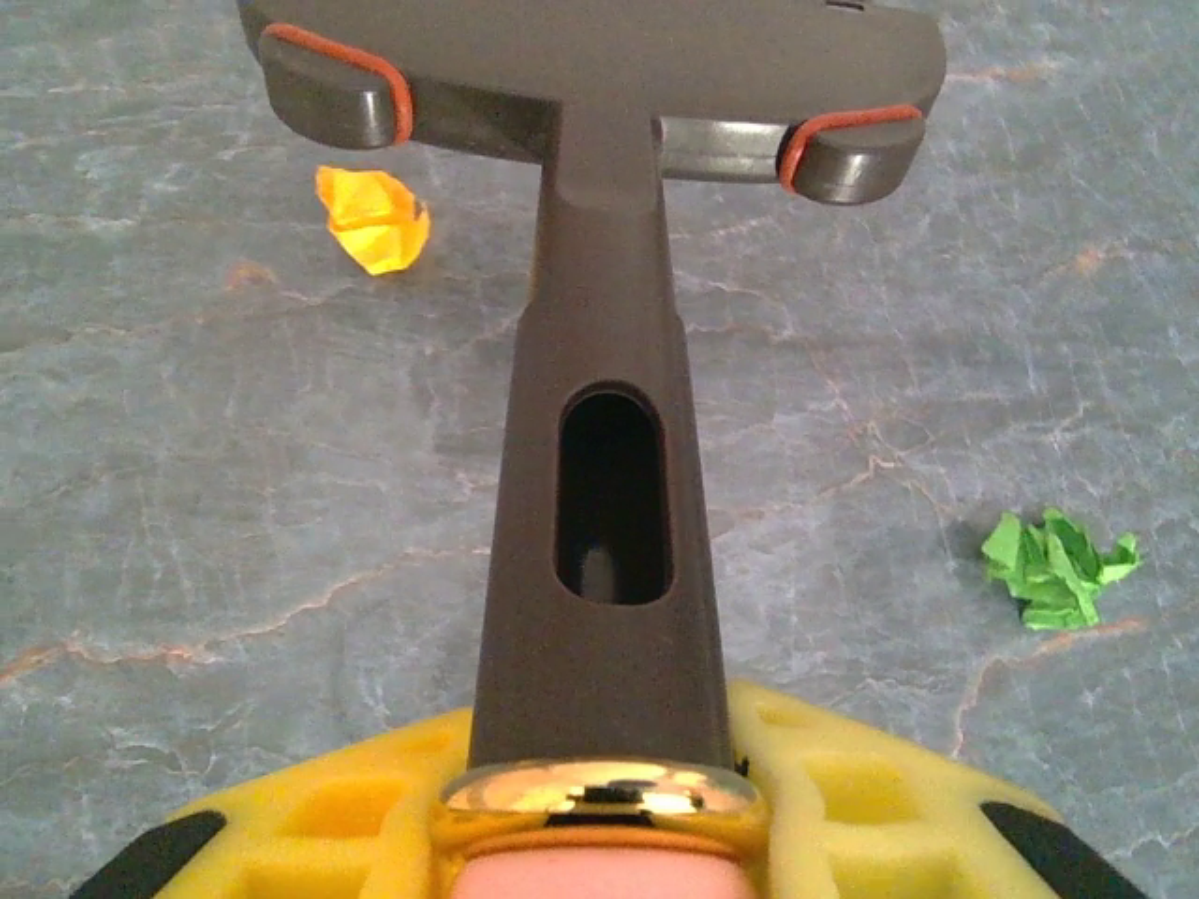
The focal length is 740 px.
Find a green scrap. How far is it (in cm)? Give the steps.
Pixel: (1051, 566)
Opposite edges: (1036, 628), (1072, 521)
Span in the image = sqrt((1072 - 1036)^2 + (628 - 521)^2) = 113 px
Real span: about 4.7 cm
Depth = focal length * real span / span in the image = 740 * 4.7 / 113 = 30.8 cm
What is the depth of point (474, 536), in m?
0.29
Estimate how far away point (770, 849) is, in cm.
5.7
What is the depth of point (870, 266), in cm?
33.2
